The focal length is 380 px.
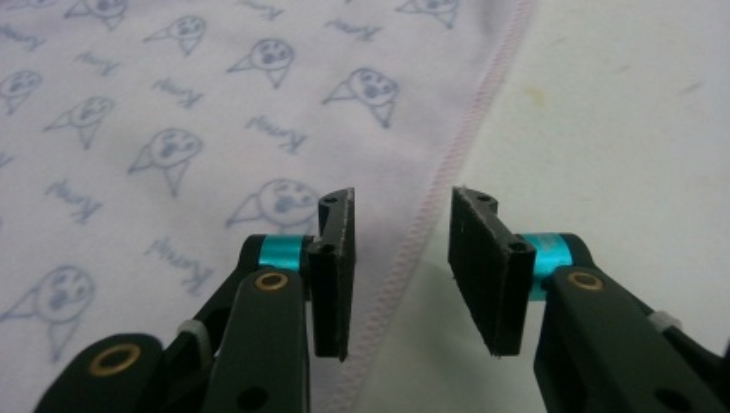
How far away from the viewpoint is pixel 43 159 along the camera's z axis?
0.154 metres

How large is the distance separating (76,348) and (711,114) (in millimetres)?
208

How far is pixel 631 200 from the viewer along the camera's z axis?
11.6 cm

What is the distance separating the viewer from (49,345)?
0.315 ft

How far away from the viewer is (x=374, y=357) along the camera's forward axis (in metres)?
0.103

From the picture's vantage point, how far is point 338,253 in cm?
6.9

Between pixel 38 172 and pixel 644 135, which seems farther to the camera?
pixel 38 172

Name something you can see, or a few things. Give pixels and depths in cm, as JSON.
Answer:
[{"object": "cloth", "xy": [198, 112], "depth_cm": 15.6}, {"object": "mat", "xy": [353, 148], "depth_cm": 13.8}]

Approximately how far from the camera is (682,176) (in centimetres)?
11.8

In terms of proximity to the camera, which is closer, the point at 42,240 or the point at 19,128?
the point at 42,240

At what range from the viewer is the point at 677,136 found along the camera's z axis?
0.412 feet

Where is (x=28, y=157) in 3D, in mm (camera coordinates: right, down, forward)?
(-141, -20, 155)

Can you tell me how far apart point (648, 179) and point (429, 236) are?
73 mm

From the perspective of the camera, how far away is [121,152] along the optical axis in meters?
0.142

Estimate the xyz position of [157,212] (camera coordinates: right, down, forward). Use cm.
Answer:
(-7.2, 0.2, 13.0)

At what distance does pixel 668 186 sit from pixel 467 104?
70mm

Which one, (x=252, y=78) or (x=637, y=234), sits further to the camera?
(x=252, y=78)

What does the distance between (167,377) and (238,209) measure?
0.214ft
